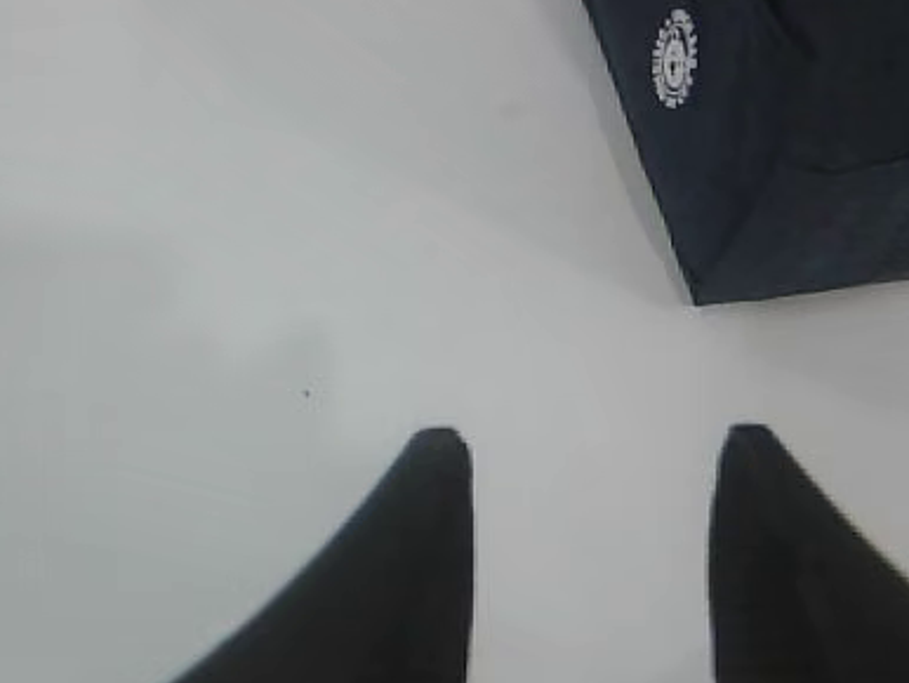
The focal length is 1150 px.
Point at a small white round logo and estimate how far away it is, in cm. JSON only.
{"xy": [674, 60], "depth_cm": 39.4}
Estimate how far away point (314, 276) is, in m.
0.402
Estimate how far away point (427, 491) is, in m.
0.100
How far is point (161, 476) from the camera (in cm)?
35.3
